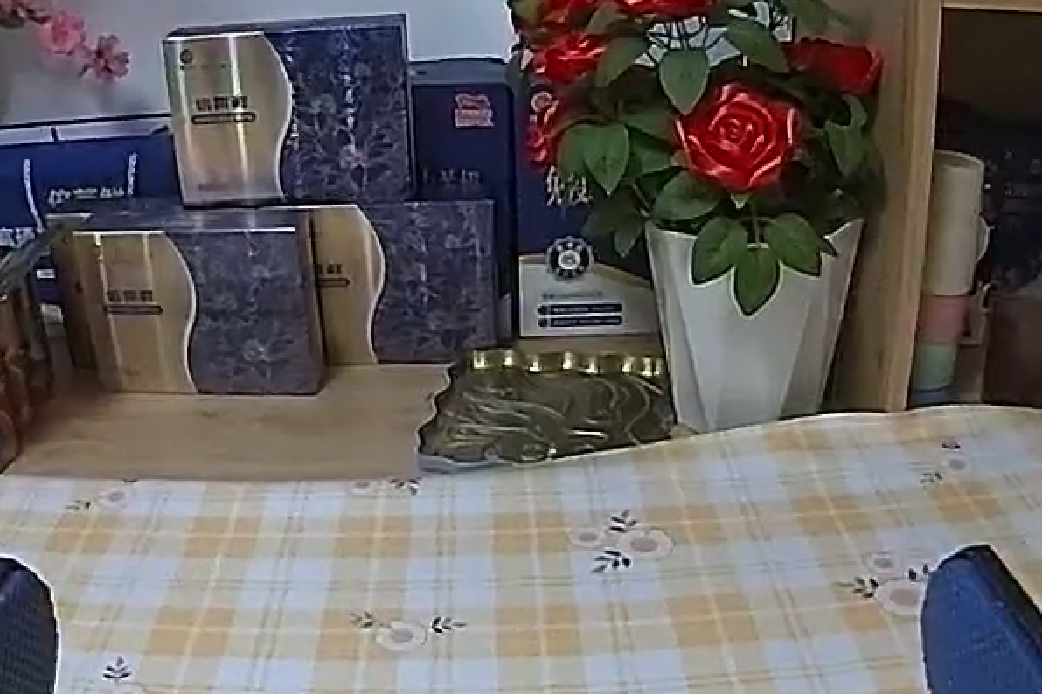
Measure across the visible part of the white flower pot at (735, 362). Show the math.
True span ≈ 14.0 cm
Edge pixels: (663, 331), (837, 323)
Span in pixels = √((837 - 663)² + (331 - 323)²) = 174 px
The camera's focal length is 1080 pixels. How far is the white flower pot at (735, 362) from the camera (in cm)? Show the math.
Depth = focal length · true span / span in pixels = 1080 · 14.0 / 174 = 86.9 cm
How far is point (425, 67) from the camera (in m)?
1.03
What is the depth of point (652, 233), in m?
0.82
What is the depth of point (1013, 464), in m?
0.75
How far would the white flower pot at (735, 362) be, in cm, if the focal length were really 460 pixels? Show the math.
Depth = focal length · true span / span in pixels = 460 · 14.0 / 174 = 37.0 cm
